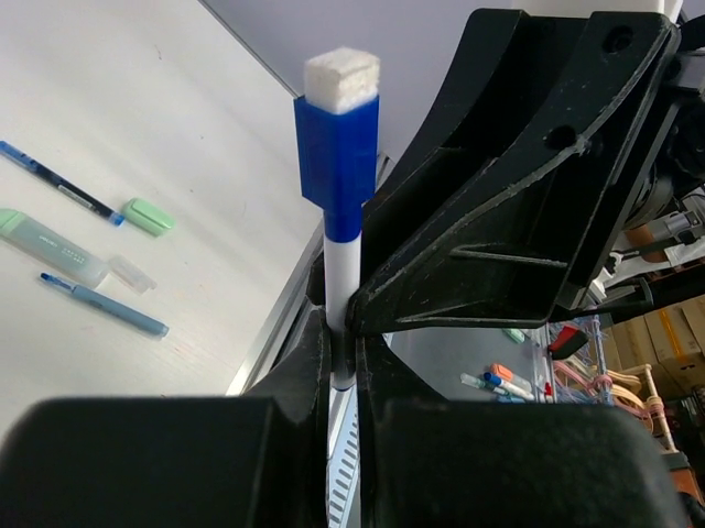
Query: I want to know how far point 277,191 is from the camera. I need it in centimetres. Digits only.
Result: 58.2
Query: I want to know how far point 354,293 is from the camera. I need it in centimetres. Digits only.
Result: 11.5
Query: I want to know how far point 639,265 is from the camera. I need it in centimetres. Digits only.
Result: 135.9
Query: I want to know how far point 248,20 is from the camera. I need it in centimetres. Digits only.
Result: 75.5
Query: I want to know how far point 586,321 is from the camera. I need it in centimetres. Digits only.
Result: 244.4
